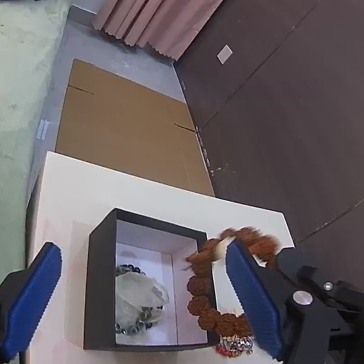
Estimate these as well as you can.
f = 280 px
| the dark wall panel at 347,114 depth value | 777 mm. |
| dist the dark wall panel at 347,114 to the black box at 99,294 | 895 mm. |
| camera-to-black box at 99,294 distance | 200 mm. |
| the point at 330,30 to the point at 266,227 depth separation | 377 mm. |
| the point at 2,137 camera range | 257 mm. |
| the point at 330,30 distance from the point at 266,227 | 873 mm. |
